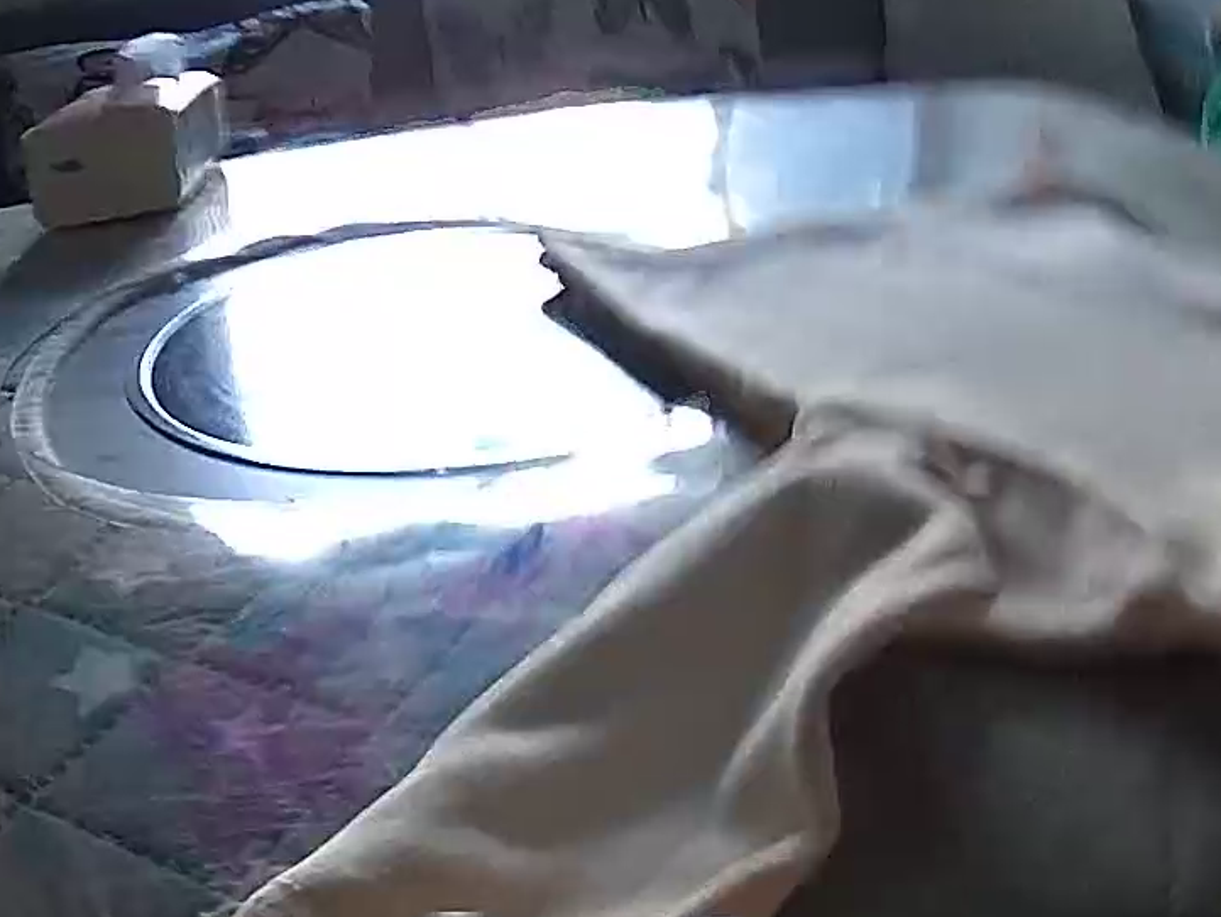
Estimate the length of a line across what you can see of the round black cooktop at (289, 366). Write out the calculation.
Physical span ~ 16.0 cm
Endpoints: (134, 382), (575, 338)
Span in the image = sqrt((575 - 134)**2 + (382 - 338)**2) = 443 px
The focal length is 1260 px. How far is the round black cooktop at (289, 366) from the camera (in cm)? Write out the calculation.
Distance from the camera = focal length * physical span / span in the image = 1260 * 16.0 / 443 = 45.5 cm
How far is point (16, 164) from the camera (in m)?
1.689
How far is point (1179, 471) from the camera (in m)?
0.327
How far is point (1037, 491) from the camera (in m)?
0.302
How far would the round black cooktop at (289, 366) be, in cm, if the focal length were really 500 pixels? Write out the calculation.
Distance from the camera = focal length * physical span / span in the image = 500 * 16.0 / 443 = 18.1 cm
